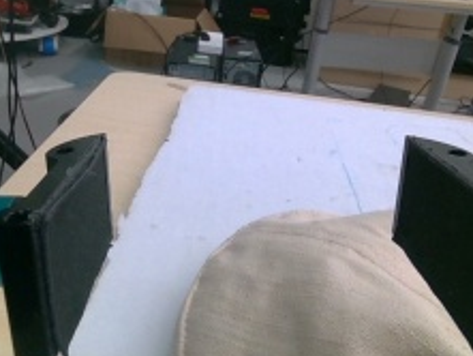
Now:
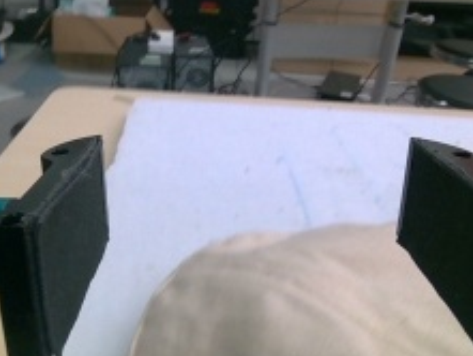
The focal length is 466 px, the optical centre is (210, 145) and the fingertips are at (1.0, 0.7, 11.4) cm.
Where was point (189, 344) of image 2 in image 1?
[247, 301]
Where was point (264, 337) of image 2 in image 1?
[328, 298]
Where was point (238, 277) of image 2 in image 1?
[298, 243]
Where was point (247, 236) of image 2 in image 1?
[303, 213]
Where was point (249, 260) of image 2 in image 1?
[308, 229]
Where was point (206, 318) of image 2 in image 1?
[265, 278]
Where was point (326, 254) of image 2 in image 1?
[386, 230]
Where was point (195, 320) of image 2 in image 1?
[254, 279]
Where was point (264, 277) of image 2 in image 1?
[325, 245]
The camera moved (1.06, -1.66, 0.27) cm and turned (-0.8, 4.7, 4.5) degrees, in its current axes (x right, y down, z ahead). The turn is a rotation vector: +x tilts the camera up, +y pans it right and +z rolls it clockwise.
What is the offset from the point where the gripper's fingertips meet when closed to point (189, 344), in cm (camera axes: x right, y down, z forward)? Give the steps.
Same point in image 1: (247, 301)
Lens distortion: small
With the camera's turn undone = (247, 301) rotated by (0.8, -4.7, -4.5) degrees = (220, 291)
Disparity in y = 291 - 344 = -53 px
Pixels from centre = 291 - 145 = 146 px
Depth = (focal length * move down - pixels from centre * move ahead) / disparity = (466 * (-1.66) - 146 * 0.27) / (-53) = (-773.56 - 39.42) / (-53) = -812.98 / (-53) = 15.3 cm
Right of the camera = (x - centre x) * depth / focal length = (189 - 210) * 15.3 / 466 = -0.7 cm
Down from the camera = (y - centre y) * depth / focal length = (344 - 145) * 15.3 / 466 = 6.5 cm
From the fingertips = (right, down, depth) - fingertips = (-0.7, 6.5, 15.3) - (1.0, 0.7, 11.4) = (-1.7, 5.8, 3.9) cm
Would closing now pinch that exact spot? no
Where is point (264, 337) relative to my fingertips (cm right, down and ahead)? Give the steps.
Same point in image 1: (328, 298)
Lens distortion: small
With the camera's turn undone = (328, 298) rotated by (0.8, -4.7, -4.5) degrees = (299, 280)
Disparity in y = 280 - 337 = -57 px
Pixels from centre = 280 - 145 = 135 px
Depth = (focal length * move down - pixels from centre * move ahead) / disparity = (466 * (-1.66) - 135 * 0.27) / (-57) = (-773.56 - 36.45) / (-57) = -810.01 / (-57) = 14.2 cm
Right of the camera = (x - centre x) * depth / focal length = (264 - 210) * 14.2 / 466 = 1.6 cm
Down from the camera = (y - centre y) * depth / focal length = (337 - 145) * 14.2 / 466 = 5.9 cm
From the fingertips = (right, down, depth) - fingertips = (1.6, 5.9, 14.2) - (1.0, 0.7, 11.4) = (0.6, 5.2, 2.8) cm
Would closing now pinch that exact spot? no
